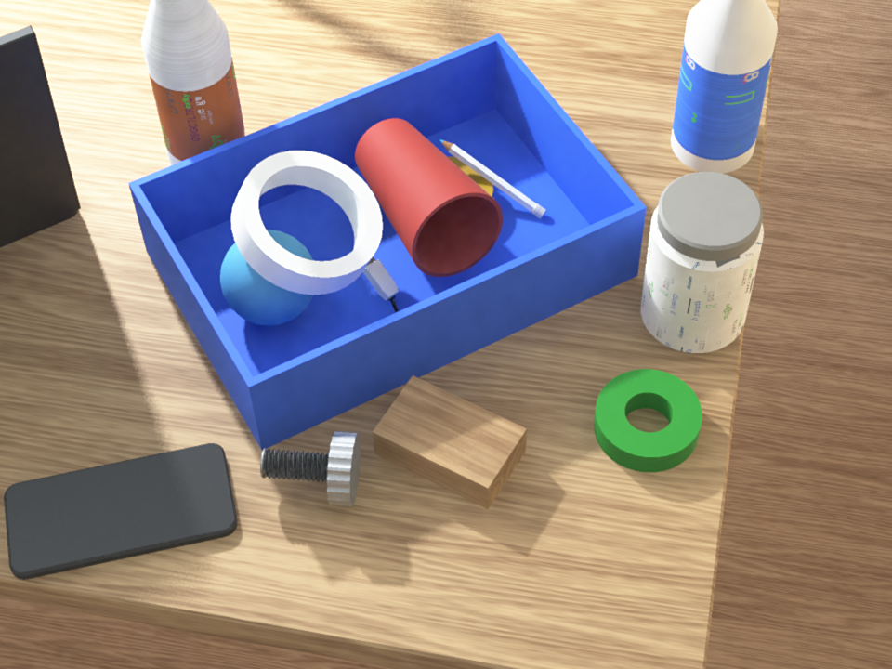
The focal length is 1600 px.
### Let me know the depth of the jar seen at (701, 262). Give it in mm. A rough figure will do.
roughly 1032 mm

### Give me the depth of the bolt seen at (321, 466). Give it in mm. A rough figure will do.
roughly 1026 mm

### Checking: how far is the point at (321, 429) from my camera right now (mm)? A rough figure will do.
roughly 1080 mm

